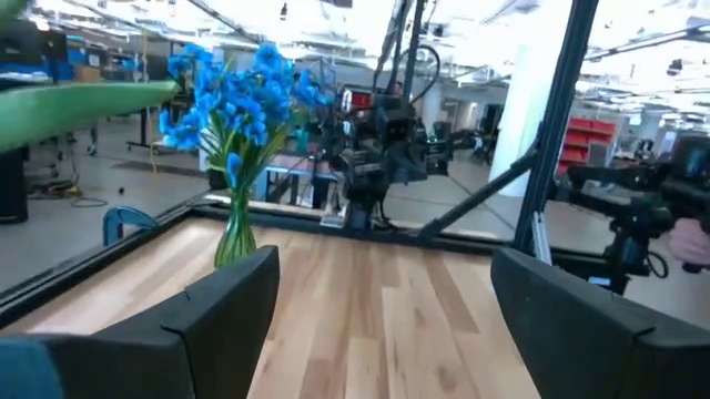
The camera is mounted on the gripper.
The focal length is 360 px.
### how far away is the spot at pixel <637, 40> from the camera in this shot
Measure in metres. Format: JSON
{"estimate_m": 4.195}

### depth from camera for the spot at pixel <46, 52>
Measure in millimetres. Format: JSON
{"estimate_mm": 3844}

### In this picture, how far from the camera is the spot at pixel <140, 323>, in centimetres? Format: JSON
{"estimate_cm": 6.2}

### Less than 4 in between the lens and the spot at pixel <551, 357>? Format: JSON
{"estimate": true}

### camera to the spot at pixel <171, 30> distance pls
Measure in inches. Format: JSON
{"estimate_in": 182.1}

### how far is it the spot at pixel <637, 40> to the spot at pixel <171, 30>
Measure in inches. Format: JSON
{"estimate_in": 225.9}

